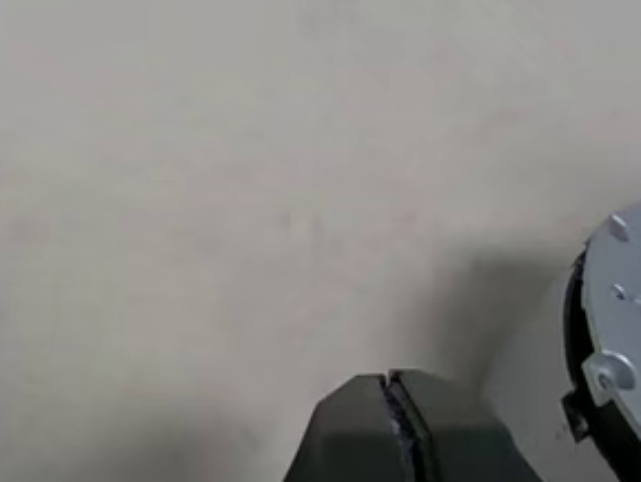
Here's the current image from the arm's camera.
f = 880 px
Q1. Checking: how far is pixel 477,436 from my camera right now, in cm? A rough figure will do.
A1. about 7 centimetres

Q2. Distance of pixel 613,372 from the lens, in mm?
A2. about 118 millimetres

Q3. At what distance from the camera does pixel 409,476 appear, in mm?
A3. about 71 millimetres

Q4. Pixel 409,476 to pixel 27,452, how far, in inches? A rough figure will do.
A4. about 3 inches

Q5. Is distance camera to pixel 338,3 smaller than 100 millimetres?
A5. no

